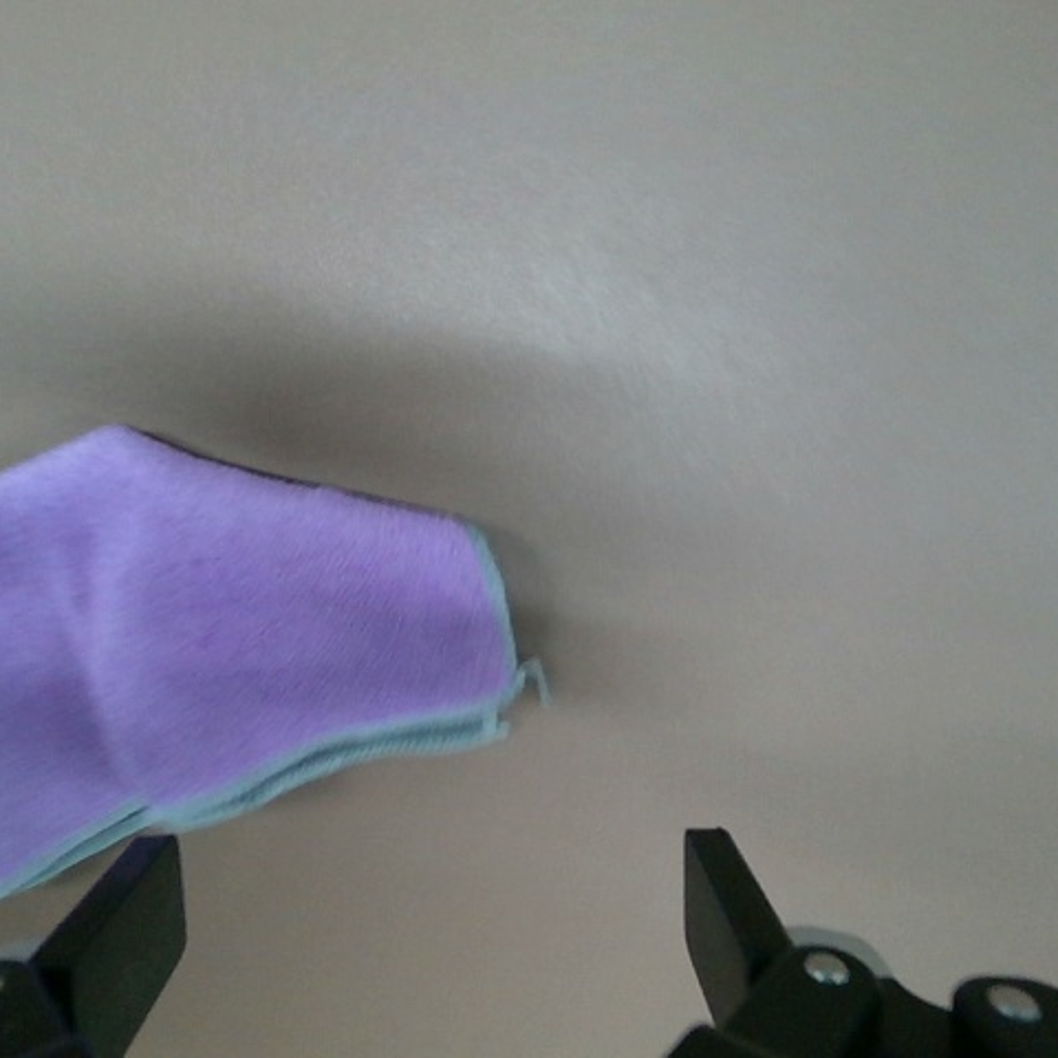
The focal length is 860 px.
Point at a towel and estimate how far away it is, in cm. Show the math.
Position in the image: (137, 633)
Endpoints: (68, 444), (191, 828)
Apparent size = √((191 - 68)² + (828 - 444)²) = 403 px
Physical size ≈ 12.3 cm
Distance = focal length · physical size / apparent size = 860 · 12.3 / 403 = 26.2 cm
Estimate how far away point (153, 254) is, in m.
0.244
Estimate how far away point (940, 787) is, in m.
0.290
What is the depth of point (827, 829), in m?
0.291
